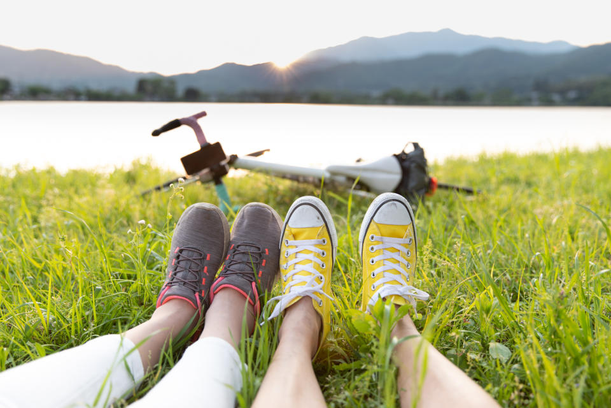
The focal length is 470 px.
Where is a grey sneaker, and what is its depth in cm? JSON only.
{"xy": [252, 254], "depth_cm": 79.2}
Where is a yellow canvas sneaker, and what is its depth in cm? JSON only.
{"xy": [307, 258], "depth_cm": 76.8}
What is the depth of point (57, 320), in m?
0.683
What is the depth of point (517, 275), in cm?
78.8
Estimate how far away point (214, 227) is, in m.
0.799
